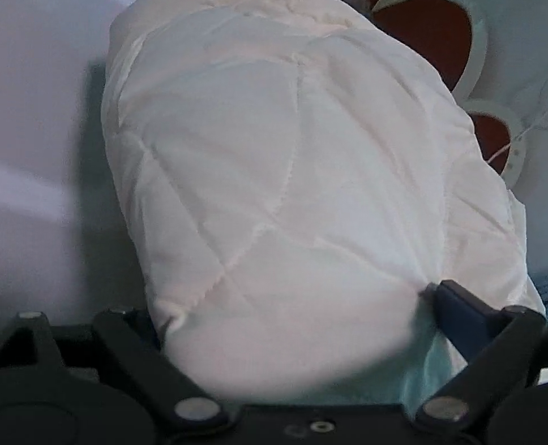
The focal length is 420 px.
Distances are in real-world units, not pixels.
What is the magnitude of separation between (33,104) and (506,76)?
4.921ft

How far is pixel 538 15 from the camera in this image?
3.952 feet

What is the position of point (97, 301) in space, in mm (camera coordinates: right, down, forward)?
(-80, 36, 178)

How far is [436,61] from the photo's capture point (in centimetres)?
142.1

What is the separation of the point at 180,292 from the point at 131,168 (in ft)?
0.164

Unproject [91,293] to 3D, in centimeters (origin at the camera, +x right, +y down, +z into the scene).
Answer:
(-8.3, 3.3, 17.8)

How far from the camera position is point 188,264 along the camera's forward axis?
0.398 ft

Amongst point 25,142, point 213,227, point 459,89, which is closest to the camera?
point 213,227

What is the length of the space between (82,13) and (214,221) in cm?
22.8

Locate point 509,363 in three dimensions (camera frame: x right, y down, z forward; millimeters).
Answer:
(45, 29, 71)

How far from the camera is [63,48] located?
8.95 inches

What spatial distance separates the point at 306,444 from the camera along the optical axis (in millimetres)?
57

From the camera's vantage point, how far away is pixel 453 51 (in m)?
1.382

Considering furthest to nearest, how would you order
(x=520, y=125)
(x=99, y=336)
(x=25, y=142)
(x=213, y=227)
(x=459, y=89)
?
(x=459, y=89) → (x=520, y=125) → (x=25, y=142) → (x=213, y=227) → (x=99, y=336)

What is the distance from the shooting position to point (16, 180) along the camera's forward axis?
6.74 inches

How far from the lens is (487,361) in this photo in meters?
0.073

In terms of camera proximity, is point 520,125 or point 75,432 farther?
point 520,125

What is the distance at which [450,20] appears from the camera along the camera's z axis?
1.399 metres

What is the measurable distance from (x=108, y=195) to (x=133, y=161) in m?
0.082

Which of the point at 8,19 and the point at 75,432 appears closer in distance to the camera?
the point at 75,432

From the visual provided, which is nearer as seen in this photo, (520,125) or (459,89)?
(520,125)

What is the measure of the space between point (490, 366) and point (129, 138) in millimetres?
132

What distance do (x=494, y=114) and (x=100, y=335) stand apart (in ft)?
4.728
